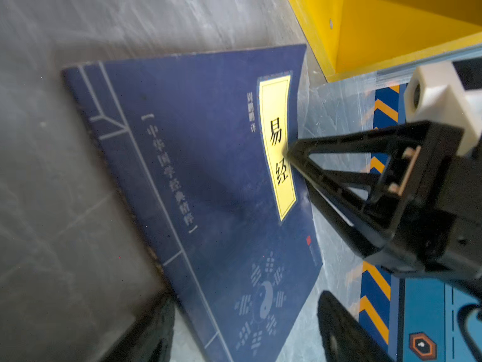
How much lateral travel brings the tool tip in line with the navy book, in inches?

0.9 left

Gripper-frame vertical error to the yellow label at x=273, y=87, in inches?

3.1 up

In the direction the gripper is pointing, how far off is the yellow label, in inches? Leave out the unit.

3.2

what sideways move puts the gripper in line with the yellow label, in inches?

0.7 right

